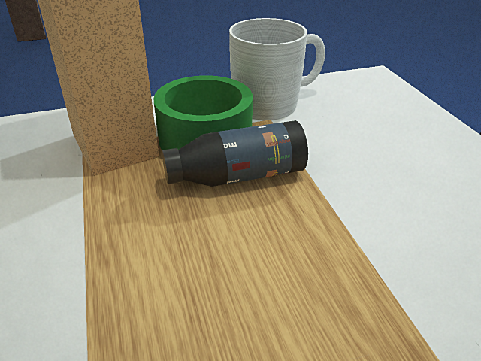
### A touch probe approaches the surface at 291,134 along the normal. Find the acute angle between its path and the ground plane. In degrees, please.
about 64 degrees

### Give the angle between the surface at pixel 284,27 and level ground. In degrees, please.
about 90 degrees

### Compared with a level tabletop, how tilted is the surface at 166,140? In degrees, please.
about 90 degrees

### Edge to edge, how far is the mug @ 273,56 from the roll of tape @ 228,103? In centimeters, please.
about 1.0 cm

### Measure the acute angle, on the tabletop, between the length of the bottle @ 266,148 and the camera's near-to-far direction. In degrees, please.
about 73 degrees

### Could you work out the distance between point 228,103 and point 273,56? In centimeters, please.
about 6.9 cm

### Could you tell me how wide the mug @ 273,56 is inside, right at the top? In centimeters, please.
about 7.7 cm

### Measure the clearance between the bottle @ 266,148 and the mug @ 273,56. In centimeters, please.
about 6.4 cm

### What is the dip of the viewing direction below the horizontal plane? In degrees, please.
about 38 degrees

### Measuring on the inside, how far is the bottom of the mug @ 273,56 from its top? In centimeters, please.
about 7.9 cm

